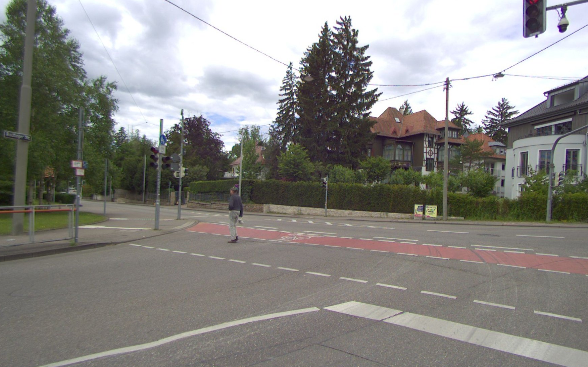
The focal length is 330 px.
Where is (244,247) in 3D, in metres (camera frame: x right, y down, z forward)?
(-1.31, 1.64, 8.74)

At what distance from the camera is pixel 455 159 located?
146ft

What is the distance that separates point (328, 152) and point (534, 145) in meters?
21.3

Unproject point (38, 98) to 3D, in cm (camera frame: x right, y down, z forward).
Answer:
(-1347, -432, 1753)

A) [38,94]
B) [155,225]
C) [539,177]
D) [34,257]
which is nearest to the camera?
[34,257]

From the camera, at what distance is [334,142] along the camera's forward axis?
41729mm

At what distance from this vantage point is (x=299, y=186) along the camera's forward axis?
1236 inches

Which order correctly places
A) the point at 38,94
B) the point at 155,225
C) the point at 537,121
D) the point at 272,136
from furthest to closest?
the point at 272,136
the point at 537,121
the point at 38,94
the point at 155,225

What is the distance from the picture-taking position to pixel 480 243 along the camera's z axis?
387 inches

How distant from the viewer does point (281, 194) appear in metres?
32.6

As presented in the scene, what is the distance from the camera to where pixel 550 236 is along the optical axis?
1174cm

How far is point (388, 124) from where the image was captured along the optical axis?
5666 centimetres

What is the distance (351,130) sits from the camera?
136 feet

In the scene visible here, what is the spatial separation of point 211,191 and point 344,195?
57.3 feet

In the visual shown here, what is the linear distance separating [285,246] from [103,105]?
1799cm

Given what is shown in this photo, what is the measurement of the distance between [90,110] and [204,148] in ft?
188

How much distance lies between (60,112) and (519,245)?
2213cm

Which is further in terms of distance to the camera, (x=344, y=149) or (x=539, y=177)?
(x=344, y=149)

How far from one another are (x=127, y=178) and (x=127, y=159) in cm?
573

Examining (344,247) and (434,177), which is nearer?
(344,247)

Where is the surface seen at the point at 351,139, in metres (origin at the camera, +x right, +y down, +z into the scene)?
(7.43, -5.48, 42.97)

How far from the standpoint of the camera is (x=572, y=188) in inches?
1089

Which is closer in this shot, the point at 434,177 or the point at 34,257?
the point at 34,257
